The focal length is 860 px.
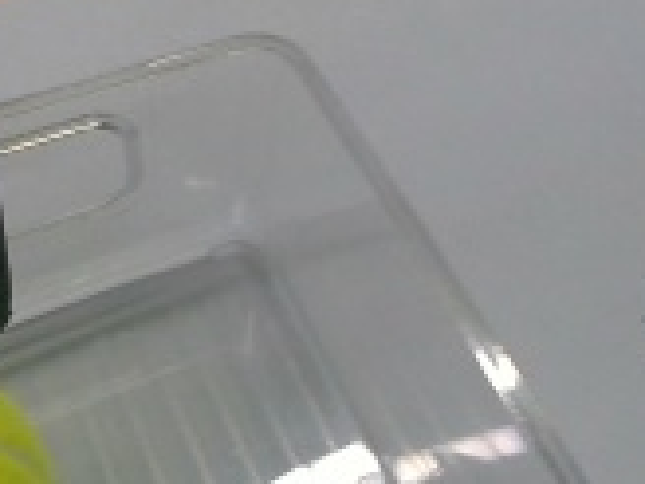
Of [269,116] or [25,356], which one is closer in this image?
[25,356]

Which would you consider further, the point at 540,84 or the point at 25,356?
the point at 540,84

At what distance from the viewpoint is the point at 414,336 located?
227 millimetres

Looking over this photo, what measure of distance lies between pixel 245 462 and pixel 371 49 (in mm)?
148

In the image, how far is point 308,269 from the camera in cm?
23.4

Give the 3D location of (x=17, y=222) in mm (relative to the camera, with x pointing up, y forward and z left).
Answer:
(5, 231, 84)

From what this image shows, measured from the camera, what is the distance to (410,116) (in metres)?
0.272

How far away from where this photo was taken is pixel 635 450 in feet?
0.713

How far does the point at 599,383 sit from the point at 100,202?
0.472ft

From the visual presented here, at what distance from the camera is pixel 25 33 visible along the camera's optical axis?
0.903ft

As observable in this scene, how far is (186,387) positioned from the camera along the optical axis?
21.1 centimetres

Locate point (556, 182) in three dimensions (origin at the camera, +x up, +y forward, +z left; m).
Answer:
(0.018, 0.262, -0.070)

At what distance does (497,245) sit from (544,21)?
10.1 centimetres

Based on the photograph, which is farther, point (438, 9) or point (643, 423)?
point (438, 9)

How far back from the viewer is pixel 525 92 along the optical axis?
0.930 feet

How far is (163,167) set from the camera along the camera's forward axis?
24.9 cm

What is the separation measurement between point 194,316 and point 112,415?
3.4 cm

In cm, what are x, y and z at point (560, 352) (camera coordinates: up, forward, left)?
(-2.9, 23.0, -6.3)

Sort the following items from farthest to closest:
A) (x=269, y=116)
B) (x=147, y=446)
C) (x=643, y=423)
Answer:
(x=269, y=116), (x=643, y=423), (x=147, y=446)

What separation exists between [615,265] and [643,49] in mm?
94

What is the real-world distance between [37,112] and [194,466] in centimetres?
9.0

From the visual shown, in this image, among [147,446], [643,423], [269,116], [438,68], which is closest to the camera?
[147,446]

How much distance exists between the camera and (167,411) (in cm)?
20.7
